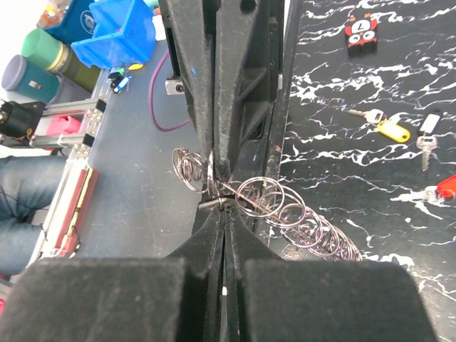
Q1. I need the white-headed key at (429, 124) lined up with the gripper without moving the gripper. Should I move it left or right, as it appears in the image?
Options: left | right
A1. left

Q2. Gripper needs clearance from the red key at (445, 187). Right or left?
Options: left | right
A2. left

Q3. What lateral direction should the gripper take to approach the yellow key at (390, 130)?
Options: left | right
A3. right

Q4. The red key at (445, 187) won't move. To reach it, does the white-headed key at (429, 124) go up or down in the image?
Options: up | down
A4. down

